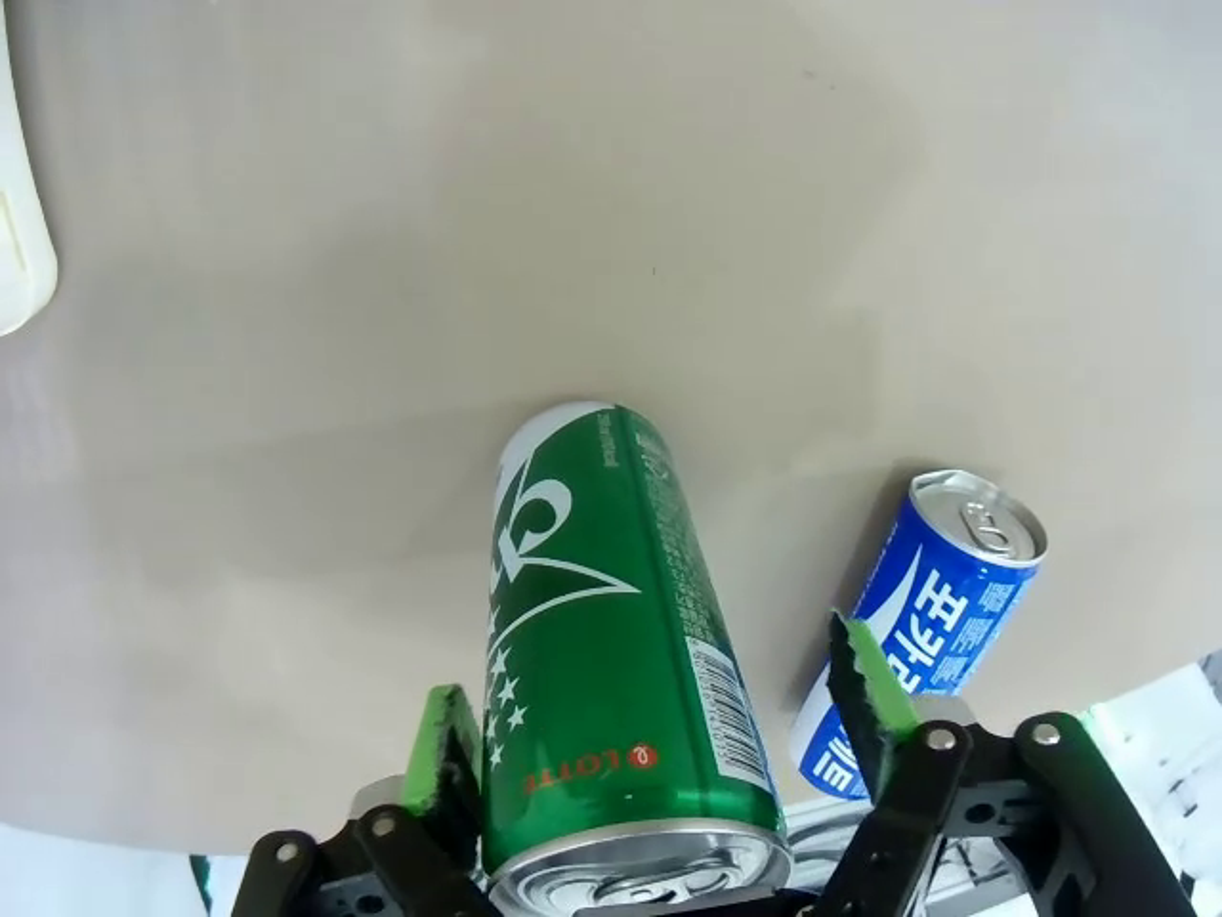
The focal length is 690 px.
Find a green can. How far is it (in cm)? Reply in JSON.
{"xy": [631, 791], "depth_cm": 8.9}
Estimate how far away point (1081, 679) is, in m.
0.32
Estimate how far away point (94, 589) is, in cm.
22.4
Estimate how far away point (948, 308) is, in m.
0.19
